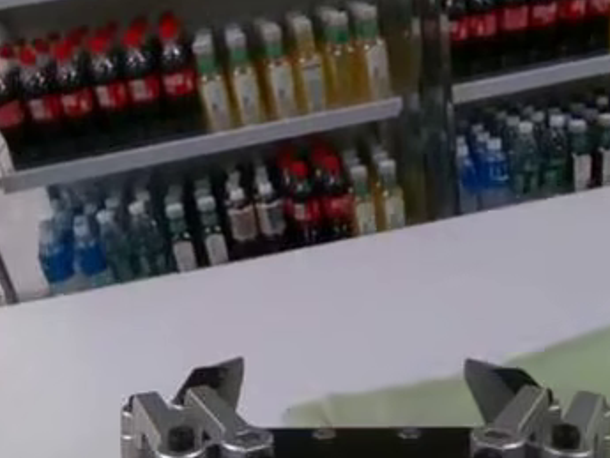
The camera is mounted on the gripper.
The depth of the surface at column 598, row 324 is 36.8 cm.
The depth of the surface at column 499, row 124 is 145.4 cm.
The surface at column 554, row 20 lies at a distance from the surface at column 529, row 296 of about 110.3 cm.
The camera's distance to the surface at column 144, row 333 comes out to 44.9 cm.
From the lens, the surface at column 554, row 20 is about 129.7 cm away.
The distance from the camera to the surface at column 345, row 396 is 34.9 cm.
